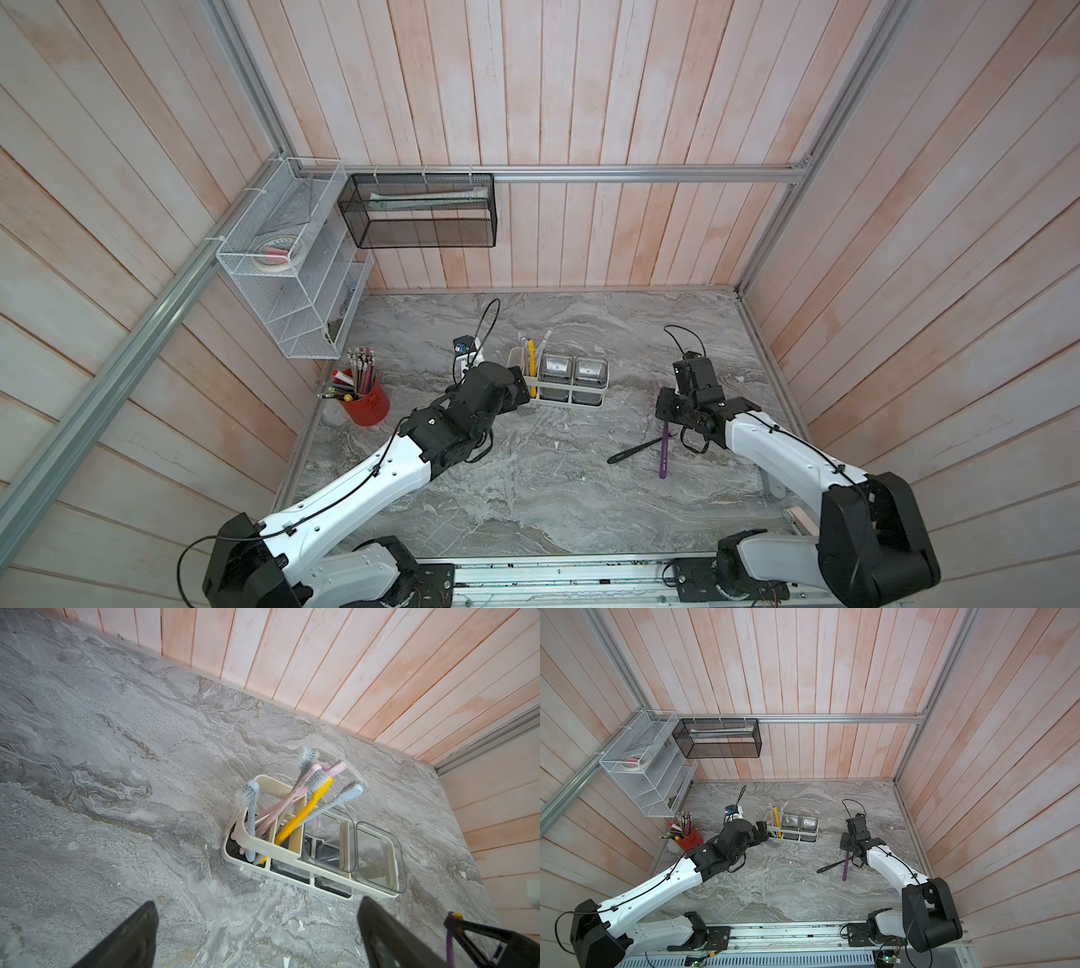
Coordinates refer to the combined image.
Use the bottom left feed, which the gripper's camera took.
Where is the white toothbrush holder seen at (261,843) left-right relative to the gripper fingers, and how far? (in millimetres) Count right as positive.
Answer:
+4
